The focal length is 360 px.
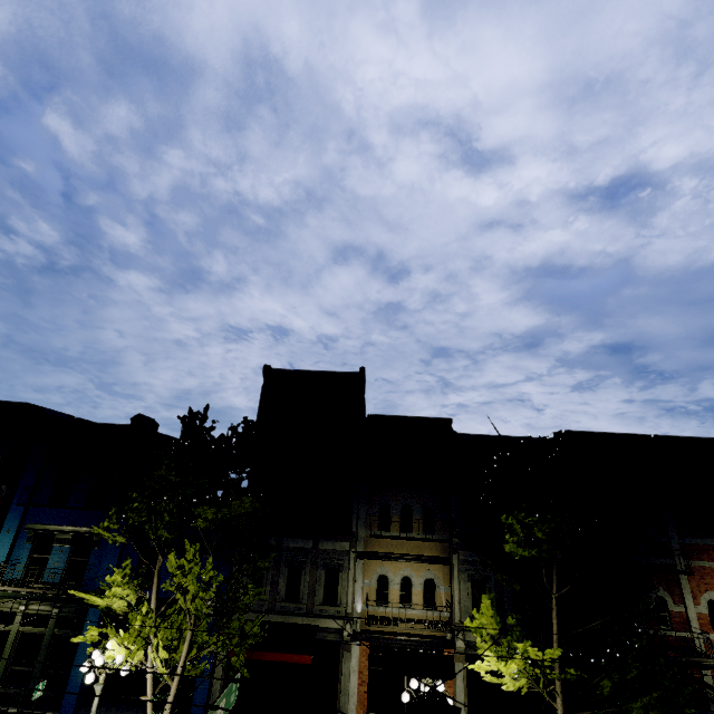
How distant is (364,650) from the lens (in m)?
14.0

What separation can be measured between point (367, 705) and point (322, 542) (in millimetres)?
5798

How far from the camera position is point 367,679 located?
13.7 meters

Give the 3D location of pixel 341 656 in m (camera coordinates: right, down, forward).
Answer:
(-0.59, 11.80, 14.06)

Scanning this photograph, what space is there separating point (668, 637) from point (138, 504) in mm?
18824

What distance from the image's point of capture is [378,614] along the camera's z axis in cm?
1474

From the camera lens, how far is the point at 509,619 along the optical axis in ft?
38.7

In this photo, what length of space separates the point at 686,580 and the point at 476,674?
30.9ft

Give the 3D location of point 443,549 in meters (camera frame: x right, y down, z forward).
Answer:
(3.76, 8.38, 15.54)

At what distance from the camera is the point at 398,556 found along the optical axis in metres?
15.3

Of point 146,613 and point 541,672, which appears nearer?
point 541,672

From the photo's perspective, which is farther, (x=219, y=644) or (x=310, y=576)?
(x=310, y=576)

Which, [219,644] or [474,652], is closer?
[219,644]

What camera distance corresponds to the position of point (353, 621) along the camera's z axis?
14.8m

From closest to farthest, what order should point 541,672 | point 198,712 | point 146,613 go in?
point 541,672
point 198,712
point 146,613

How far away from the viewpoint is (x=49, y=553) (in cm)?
1593

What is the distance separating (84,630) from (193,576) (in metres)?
7.95

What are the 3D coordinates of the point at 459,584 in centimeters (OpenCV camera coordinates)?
(420, 935, 1470)

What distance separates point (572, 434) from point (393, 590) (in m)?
10.9

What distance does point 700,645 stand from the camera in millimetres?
13359

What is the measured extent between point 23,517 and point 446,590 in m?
19.2

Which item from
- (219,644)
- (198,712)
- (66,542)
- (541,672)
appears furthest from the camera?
(66,542)

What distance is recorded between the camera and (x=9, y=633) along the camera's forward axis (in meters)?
14.7
